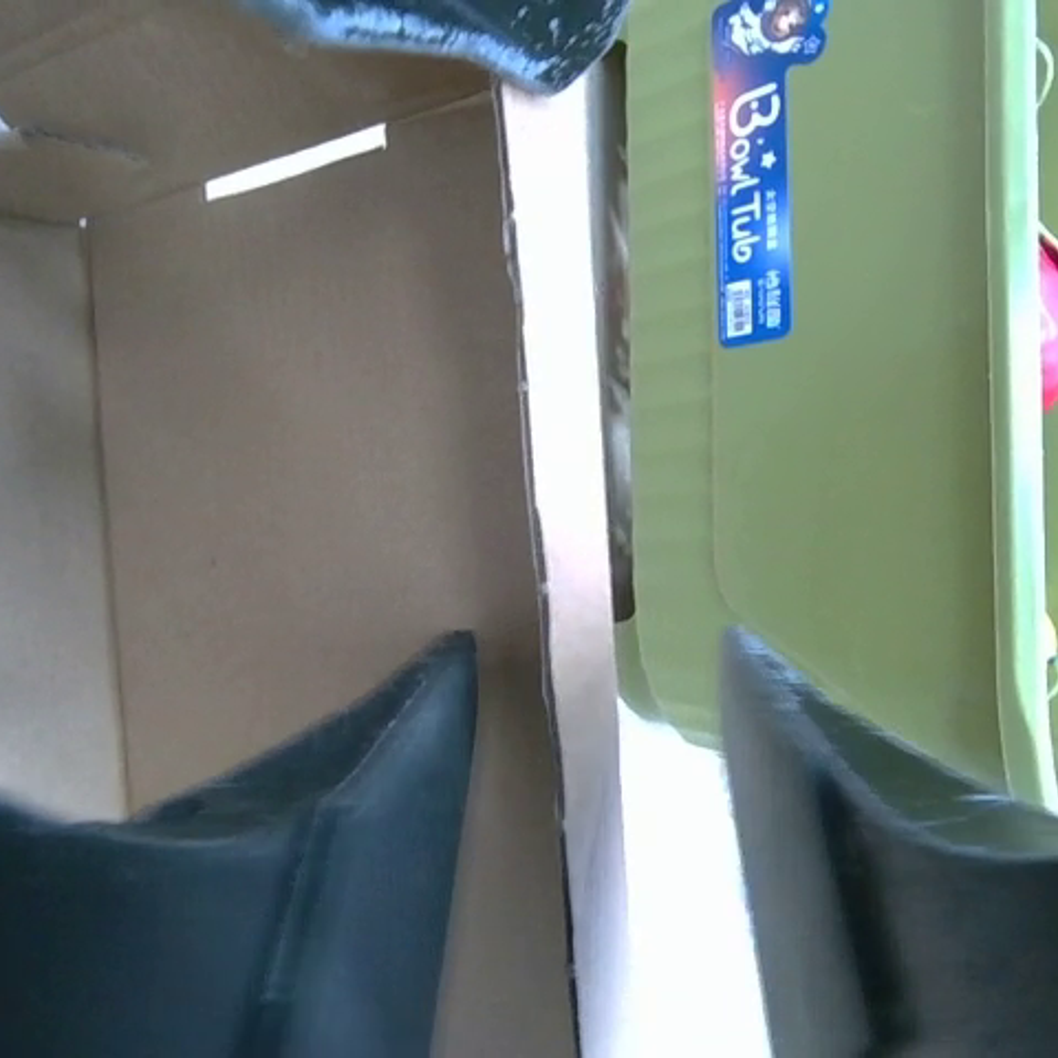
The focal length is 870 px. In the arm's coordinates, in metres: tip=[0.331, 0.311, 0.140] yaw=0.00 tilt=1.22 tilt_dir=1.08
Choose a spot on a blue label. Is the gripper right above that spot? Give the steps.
Blue label: at (765, 38)
Where the gripper would land: (228, 639)
Gap right in the image ~ 0.125 m
Gap up in the image ~ 0.198 m
Image right, in the arm's axes = (cos(yaw), sin(yaw)) = (cos(0.00), sin(0.00)) = (1.000, 0.000)
Image up, in the arm's axes = (-sin(yaw), cos(yaw)) = (0.000, 1.000)
Move = gap right * image right + gap up * image up = 0.125 * (1.000, 0.000) + 0.198 * (0.000, 1.000) = (0.125, 0.198) m
New position = tip + move = (0.331, 0.311) + (0.125, 0.198) = (0.456, 0.509) m
Length of the move = sqrt(0.125**2 + 0.198**2) = 0.234 m
Lined up (within 0.02 m)? 0.234 >= 0.02, so no
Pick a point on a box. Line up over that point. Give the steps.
Box: at (225, 450)
Where the gripper would land: (228, 639)
Gap right in the image ~ -0.027 m
Gap up in the image ~ 0.040 m
Image right, in the arm's axes = (cos(yaw), sin(yaw)) = (cos(0.00), sin(0.00)) = (1.000, 0.000)
Image up, in the arm's axes = (-sin(yaw), cos(yaw)) = (0.000, 1.000)
Move = gap right * image right + gap up * image up = -0.027 * (1.000, 0.000) + 0.040 * (0.000, 1.000) = (-0.027, 0.040) m
New position = tip + move = (0.331, 0.311) + (-0.027, 0.040) = (0.304, 0.351) m
Length of the move = sqrt((-0.027)**2 + 0.040**2) = 0.048 m
Lined up to begin with (within 0.02 m)? 0.048 >= 0.02, so no
